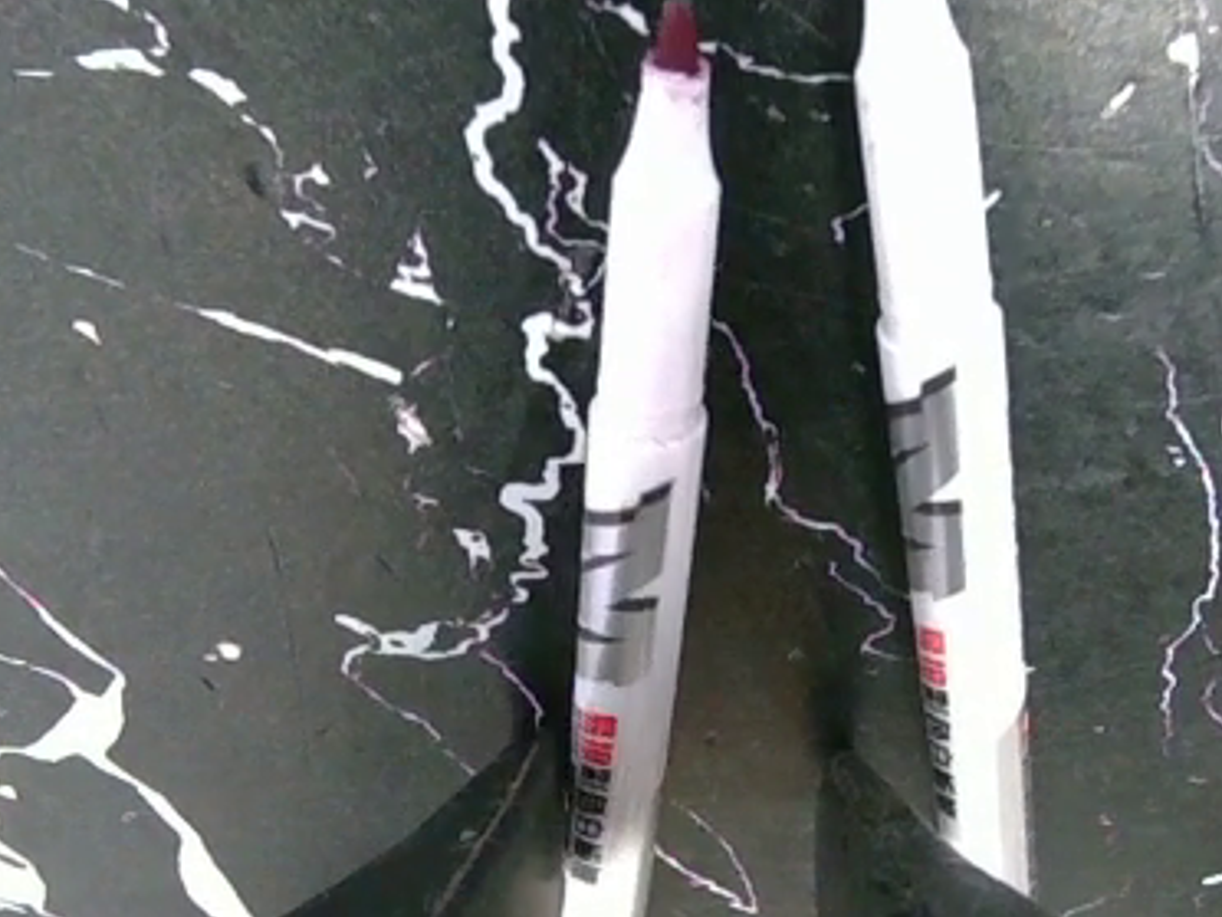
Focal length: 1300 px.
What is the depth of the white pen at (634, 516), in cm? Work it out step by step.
Physical span ≈ 1.0 cm
Endpoints: (585, 512), (696, 521)
Span in the image = √((696 − 585)² + (521 − 512)²) = 111 px
Distance = focal length × physical span ÷ span in the image = 1300 × 1.0 ÷ 111 = 11.7 cm
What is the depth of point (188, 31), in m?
0.092
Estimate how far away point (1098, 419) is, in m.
0.114
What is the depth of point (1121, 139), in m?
0.096
